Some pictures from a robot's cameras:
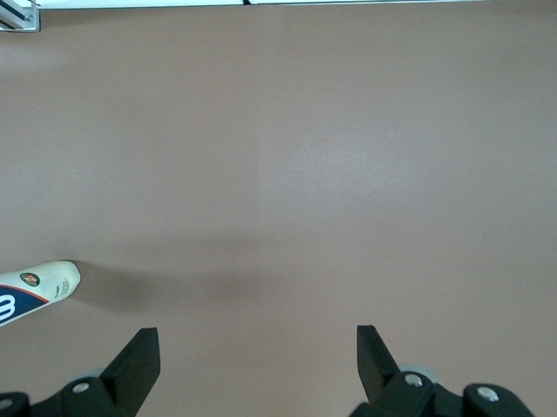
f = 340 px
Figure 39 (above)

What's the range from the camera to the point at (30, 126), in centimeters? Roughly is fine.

63 centimeters

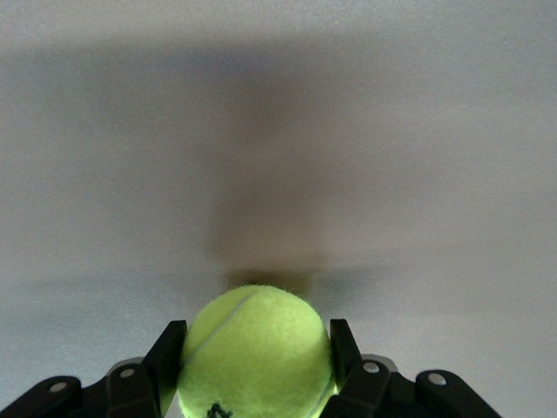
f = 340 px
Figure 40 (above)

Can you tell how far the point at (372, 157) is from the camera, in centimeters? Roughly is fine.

13 centimeters

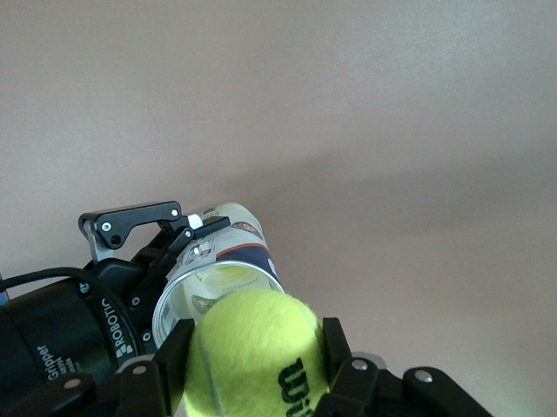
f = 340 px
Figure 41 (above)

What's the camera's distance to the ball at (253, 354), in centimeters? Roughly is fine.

12 centimeters

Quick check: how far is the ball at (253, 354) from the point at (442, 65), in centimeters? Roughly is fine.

39 centimeters

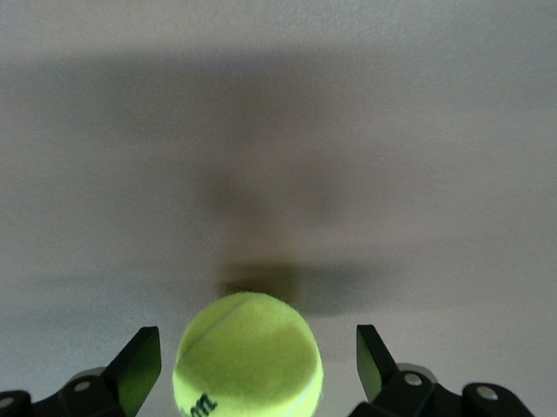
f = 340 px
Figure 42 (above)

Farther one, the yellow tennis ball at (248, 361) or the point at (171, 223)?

the point at (171, 223)

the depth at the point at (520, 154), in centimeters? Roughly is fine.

14 centimeters

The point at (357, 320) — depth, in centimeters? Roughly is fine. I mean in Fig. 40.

18 centimeters

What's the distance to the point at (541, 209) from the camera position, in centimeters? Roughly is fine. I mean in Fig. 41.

41 centimeters

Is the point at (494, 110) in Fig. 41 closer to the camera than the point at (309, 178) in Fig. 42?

nope

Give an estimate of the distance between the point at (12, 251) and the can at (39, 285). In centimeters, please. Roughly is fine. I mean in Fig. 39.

21 centimeters

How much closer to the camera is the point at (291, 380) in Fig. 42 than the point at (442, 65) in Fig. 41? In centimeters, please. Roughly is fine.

24 centimeters

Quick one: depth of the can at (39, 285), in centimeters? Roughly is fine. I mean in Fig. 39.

50 centimeters

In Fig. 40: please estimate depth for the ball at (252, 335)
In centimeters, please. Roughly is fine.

12 centimeters

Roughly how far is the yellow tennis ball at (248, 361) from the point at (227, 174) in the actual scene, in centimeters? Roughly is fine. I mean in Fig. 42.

8 centimeters

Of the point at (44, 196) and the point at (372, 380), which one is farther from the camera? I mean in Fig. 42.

the point at (44, 196)

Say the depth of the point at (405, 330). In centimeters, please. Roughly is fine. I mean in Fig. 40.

18 centimeters

